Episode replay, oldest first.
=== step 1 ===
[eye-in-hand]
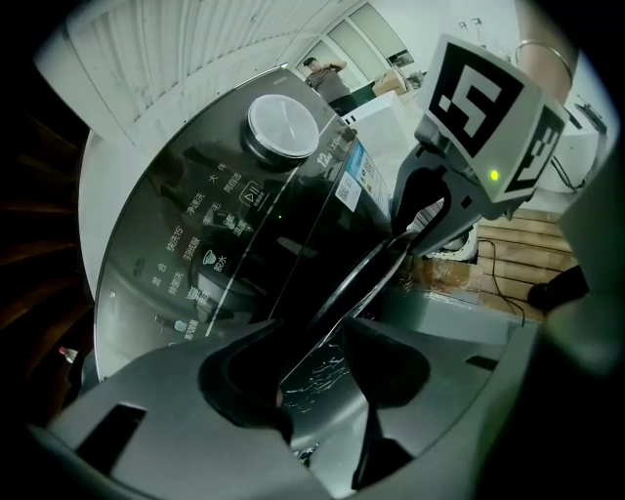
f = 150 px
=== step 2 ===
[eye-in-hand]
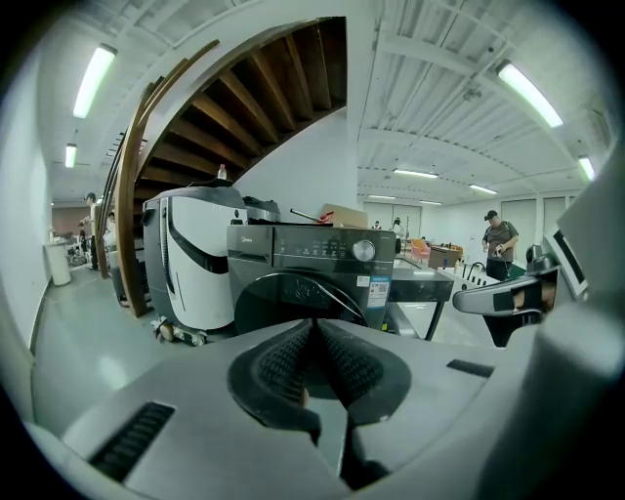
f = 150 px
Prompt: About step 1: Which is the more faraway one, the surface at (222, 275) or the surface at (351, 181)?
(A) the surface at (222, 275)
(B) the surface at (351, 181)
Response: B

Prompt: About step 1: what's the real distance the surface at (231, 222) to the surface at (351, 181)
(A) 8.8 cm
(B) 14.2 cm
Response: B

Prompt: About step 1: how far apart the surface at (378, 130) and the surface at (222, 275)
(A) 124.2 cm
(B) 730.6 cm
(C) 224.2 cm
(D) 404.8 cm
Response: C

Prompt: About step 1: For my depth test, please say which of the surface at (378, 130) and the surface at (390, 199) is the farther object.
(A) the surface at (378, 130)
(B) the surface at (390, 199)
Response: A

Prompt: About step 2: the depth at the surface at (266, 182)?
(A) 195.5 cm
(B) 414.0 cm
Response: A

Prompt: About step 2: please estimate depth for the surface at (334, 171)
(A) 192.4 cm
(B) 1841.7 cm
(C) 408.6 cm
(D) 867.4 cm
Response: A

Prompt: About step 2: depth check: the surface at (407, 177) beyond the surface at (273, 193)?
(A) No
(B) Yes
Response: B

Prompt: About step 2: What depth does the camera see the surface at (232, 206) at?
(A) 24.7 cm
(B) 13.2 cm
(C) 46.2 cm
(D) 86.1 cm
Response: D

